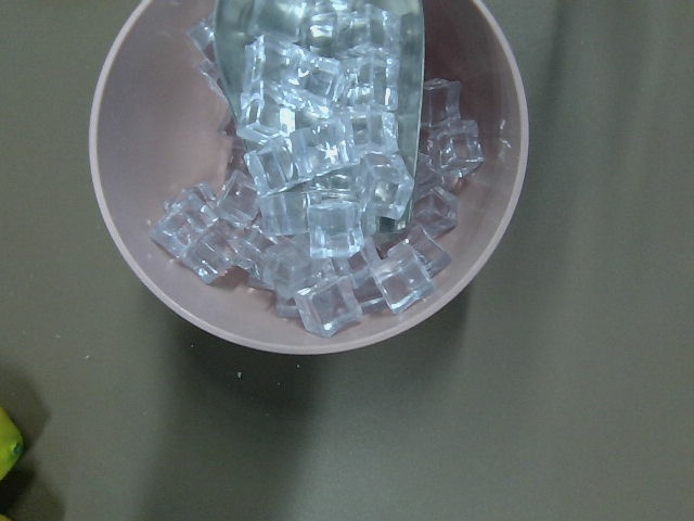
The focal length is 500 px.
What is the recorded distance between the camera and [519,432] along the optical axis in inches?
12.09

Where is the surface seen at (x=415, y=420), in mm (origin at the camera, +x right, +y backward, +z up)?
(42, -310, -100)

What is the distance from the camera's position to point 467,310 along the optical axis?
0.314 m

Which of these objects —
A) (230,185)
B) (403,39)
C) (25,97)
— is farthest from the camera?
(25,97)

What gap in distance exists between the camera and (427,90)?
27.8 cm

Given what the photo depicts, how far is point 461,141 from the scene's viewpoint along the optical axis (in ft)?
0.887

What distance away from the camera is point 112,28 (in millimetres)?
338

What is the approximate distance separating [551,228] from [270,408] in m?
0.209

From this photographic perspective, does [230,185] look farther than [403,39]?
Yes

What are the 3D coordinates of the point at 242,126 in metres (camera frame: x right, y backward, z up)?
(-0.051, -0.243, 0.064)

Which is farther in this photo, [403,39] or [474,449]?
[474,449]

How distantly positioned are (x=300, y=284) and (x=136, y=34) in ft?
0.470

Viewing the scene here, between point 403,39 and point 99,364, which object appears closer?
point 403,39

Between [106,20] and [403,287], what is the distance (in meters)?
0.275

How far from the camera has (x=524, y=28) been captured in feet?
1.069

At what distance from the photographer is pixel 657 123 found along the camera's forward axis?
1.042ft

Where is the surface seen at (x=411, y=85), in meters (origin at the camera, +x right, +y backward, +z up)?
(0.030, -0.238, 0.083)

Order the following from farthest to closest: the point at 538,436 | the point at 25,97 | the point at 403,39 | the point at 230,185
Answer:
the point at 25,97
the point at 538,436
the point at 230,185
the point at 403,39

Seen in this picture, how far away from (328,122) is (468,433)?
0.204m

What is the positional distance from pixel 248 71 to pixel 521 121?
0.433 ft

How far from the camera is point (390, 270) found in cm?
24.8

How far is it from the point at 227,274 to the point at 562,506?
9.57 inches

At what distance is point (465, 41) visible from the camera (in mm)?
254
